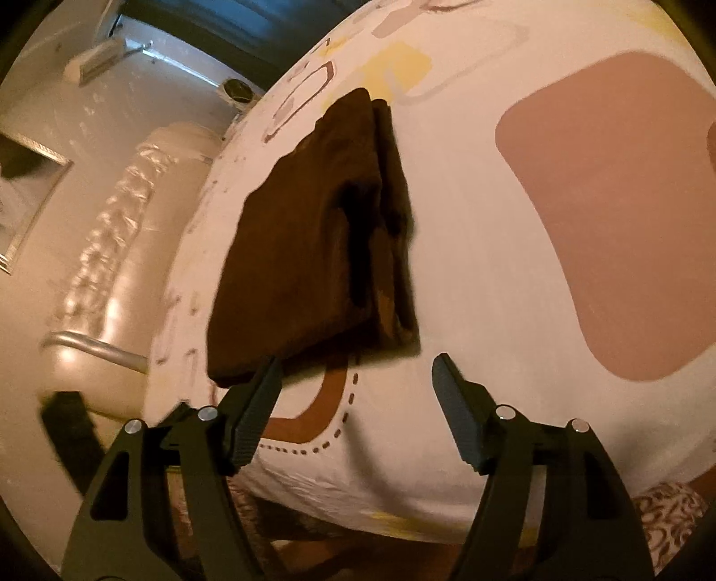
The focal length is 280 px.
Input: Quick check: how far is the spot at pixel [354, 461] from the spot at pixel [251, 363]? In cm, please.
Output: 9.2 cm.
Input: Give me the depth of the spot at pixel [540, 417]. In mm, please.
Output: 75 mm.
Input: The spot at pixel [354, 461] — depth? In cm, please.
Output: 12.3 cm.
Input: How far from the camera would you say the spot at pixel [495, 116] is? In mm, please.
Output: 131 mm.
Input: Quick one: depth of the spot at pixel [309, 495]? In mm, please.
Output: 136 mm.
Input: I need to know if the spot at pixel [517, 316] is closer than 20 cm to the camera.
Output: Yes.
